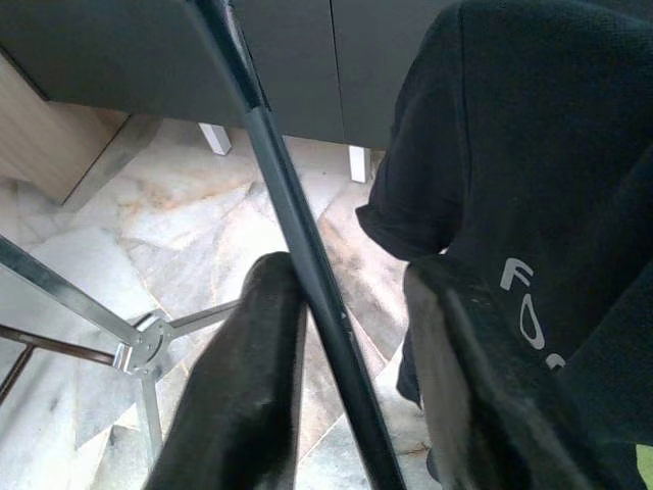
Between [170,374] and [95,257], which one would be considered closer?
[170,374]

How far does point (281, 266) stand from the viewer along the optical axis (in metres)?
0.090

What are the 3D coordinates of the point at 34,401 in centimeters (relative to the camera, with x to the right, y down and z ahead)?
(-60.6, 31.7, 83.4)

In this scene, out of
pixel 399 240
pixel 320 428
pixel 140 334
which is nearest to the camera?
pixel 399 240

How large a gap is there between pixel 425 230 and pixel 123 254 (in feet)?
2.903

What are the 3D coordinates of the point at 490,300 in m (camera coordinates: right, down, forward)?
(0.029, 0.010, 0.074)

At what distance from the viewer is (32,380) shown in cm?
85.6

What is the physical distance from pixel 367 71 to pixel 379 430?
0.609 m

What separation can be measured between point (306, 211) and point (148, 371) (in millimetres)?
548

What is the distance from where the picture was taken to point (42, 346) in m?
0.757

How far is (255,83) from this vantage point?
0.282 ft

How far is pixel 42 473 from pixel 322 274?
0.962 metres

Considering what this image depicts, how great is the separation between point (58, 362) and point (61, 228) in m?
0.366

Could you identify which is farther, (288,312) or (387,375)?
(387,375)

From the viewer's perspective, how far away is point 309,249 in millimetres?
86

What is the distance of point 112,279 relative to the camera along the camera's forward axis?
957mm

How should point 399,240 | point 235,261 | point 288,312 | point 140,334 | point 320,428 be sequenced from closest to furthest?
point 288,312 < point 399,240 < point 140,334 < point 320,428 < point 235,261

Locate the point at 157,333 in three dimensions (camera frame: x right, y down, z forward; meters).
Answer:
(-0.229, 0.115, 0.542)

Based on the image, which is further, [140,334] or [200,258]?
[200,258]

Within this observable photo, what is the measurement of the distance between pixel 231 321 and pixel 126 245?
1.045 m

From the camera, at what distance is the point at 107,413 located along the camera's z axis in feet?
2.630

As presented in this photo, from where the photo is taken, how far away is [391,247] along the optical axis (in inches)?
13.79

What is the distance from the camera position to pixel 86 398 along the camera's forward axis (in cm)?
82.2
